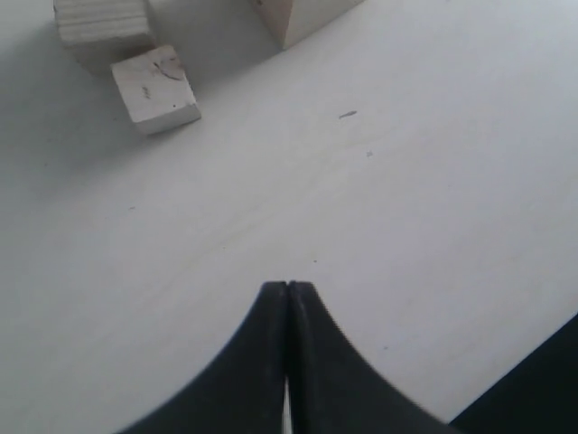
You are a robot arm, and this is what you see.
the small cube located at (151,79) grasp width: 1.6 in
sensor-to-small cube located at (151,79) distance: 10.7 in
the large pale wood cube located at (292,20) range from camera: 10.8 in
